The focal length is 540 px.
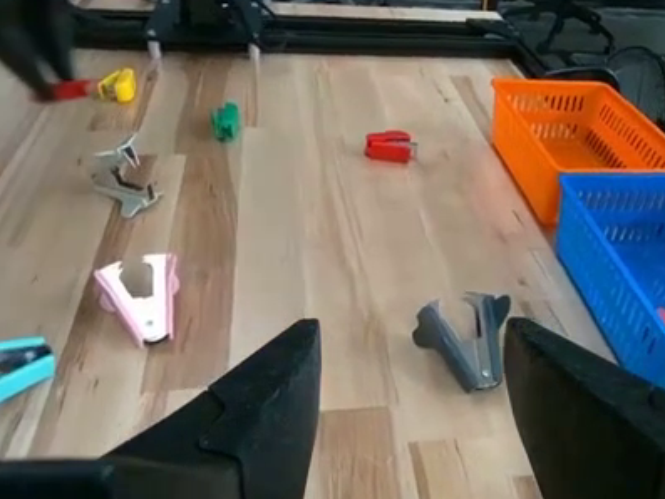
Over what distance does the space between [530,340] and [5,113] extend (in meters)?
0.531

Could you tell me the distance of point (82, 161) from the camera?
1.447ft

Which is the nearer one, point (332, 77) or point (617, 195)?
point (617, 195)

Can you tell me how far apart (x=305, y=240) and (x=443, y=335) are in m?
0.127

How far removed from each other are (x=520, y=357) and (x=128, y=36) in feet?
2.067

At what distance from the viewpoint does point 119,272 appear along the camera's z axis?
323 millimetres

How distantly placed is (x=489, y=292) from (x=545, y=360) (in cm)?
27.3

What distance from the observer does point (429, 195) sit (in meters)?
0.427

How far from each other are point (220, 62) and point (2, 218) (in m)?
0.301

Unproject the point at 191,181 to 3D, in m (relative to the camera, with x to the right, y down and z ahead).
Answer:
(-0.108, -0.052, 0.426)

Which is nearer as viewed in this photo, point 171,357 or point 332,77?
point 171,357

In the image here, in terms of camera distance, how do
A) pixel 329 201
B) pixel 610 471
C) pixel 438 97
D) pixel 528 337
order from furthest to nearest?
pixel 438 97
pixel 329 201
pixel 528 337
pixel 610 471

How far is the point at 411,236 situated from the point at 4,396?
0.844 ft

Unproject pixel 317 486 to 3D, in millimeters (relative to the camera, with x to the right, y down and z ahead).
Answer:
(-6, 108, 248)

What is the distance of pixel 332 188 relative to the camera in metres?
0.429

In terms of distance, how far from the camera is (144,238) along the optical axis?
0.374 metres

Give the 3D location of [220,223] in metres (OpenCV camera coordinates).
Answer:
(-0.078, -0.018, 0.388)

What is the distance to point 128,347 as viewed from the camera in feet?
1.000

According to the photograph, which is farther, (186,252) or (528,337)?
(186,252)

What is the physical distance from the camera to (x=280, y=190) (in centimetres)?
42.4

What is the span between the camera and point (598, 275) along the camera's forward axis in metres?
0.317

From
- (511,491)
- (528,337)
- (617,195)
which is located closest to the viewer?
(528,337)

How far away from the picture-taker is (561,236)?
36.3cm
